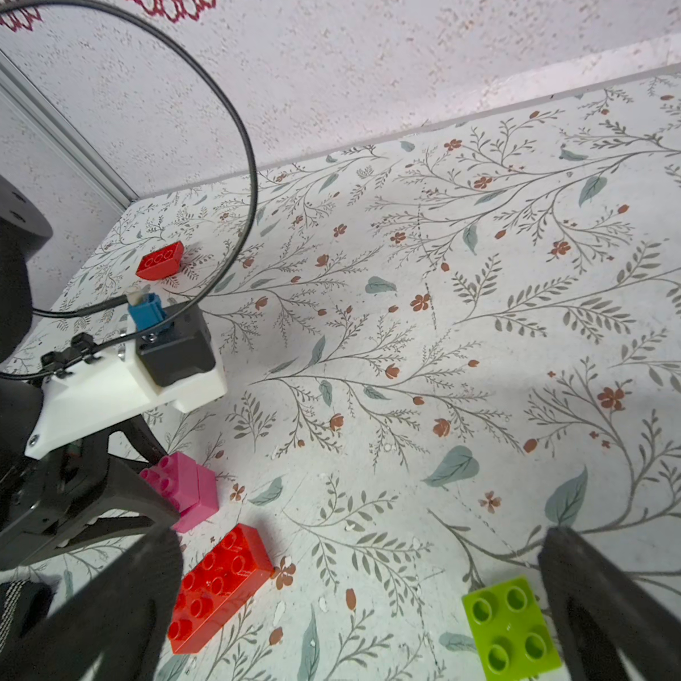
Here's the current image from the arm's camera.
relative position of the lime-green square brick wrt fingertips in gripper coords 6.5 cm right, 9.5 cm down and 2.8 cm forward from the fingertips.
